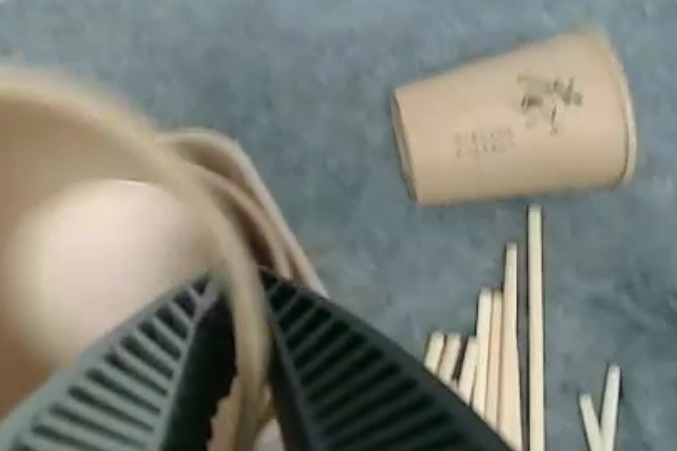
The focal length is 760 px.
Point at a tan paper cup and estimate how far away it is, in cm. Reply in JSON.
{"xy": [534, 119], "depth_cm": 25.1}
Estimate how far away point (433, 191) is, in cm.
26.5
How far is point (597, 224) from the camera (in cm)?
29.0
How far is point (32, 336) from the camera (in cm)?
17.7
